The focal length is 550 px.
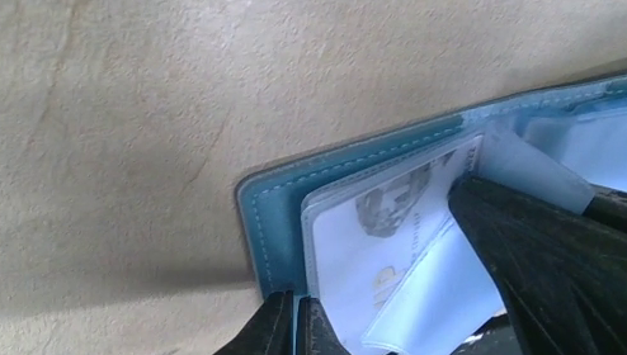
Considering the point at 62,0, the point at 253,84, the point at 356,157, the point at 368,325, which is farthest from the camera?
the point at 368,325

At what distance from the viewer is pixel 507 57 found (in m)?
0.131

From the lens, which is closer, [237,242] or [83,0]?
[83,0]

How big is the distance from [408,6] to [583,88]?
0.063 m

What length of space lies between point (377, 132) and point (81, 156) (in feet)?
0.214

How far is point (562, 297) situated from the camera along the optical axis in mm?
122

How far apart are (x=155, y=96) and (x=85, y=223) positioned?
0.033m

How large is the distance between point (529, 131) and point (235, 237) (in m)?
0.083

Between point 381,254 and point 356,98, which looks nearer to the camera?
point 356,98

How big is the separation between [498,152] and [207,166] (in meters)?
0.074

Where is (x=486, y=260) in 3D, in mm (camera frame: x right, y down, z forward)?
(47, 22, 144)

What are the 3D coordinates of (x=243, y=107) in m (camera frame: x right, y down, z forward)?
(-0.014, -0.014, 0.111)

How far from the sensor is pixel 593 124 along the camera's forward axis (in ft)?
0.471

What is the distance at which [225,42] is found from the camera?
10.1cm

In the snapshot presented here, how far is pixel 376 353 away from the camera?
0.184 meters

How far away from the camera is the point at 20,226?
0.109 m

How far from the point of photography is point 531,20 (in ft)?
0.416

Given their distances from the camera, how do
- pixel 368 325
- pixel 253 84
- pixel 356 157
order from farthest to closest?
pixel 368 325
pixel 356 157
pixel 253 84

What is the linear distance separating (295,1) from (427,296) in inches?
4.07

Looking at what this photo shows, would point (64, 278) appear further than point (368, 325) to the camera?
No

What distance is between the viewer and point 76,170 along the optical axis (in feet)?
0.347

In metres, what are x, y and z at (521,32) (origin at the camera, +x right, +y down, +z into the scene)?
(0.048, -0.034, 0.128)

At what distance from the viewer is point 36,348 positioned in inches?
5.25
